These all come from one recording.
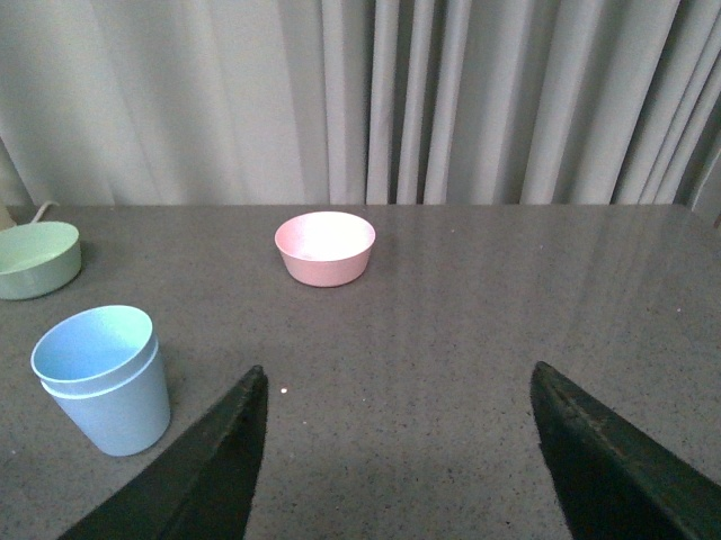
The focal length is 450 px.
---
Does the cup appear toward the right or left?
left
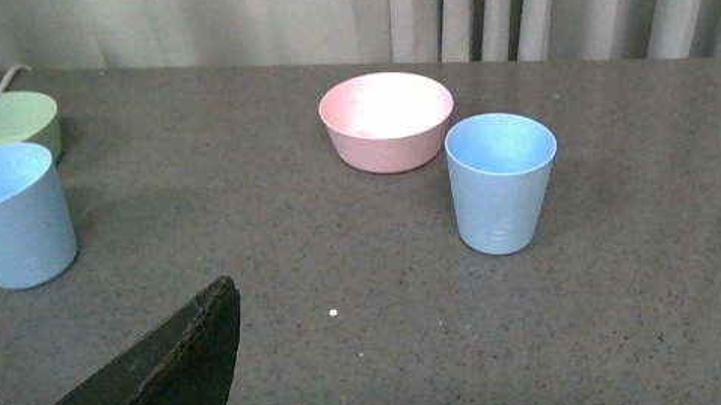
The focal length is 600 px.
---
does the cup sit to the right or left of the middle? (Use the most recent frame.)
right
